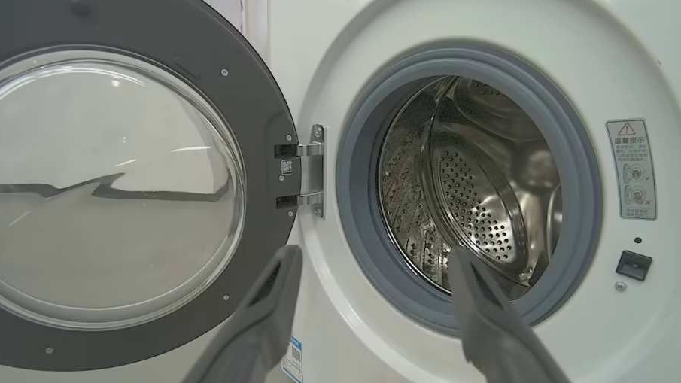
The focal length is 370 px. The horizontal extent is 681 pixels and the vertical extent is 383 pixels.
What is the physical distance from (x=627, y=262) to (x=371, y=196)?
33.1cm

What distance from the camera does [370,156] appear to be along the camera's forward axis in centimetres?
53.2

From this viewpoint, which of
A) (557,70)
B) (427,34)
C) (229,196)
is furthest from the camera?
(229,196)

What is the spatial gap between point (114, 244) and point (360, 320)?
0.336 meters

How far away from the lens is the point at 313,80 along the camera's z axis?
0.497 meters

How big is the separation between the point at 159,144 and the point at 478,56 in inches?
13.30

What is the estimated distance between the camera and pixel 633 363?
0.289m

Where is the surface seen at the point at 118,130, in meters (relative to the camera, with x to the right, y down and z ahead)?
(-0.222, -0.061, 0.379)

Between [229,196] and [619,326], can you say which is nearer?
[619,326]

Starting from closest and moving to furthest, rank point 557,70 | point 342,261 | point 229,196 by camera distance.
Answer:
point 557,70, point 229,196, point 342,261

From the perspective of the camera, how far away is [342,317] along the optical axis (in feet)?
1.822

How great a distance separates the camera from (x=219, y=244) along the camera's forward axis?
485mm

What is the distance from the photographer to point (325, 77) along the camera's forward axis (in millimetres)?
498

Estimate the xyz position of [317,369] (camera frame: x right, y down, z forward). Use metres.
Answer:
(-0.041, 0.307, 0.639)

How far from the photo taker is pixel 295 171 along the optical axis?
1.706ft

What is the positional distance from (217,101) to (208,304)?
267 millimetres

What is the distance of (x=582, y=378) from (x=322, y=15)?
0.486 m

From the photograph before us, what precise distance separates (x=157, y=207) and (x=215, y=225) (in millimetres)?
73

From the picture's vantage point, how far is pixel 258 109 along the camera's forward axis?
1.521 feet

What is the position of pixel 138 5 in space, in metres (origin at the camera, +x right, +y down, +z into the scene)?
(-0.198, -0.183, 0.369)

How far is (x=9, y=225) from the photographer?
1.177ft

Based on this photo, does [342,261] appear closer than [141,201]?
No

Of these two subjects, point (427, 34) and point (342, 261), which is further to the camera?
point (342, 261)
